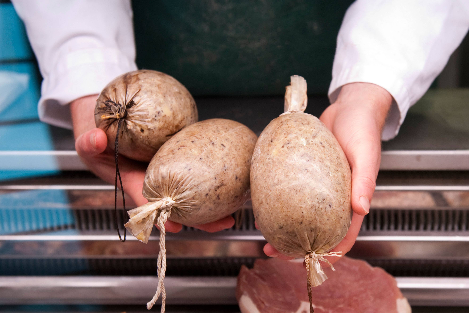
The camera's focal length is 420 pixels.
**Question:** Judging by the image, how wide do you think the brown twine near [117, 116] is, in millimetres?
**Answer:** Approximately 3 mm.

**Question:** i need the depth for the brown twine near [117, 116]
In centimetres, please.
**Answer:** Looks like 47.2 cm.

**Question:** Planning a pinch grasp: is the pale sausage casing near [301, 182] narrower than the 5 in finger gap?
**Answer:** yes

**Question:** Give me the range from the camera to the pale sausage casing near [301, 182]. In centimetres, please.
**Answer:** The pale sausage casing near [301, 182] sits about 40.5 cm away.

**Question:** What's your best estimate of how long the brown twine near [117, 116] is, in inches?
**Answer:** Roughly 6.1 in at its longest.

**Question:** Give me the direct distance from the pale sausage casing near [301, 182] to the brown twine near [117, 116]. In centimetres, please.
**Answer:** About 21.6 cm, straight-line.

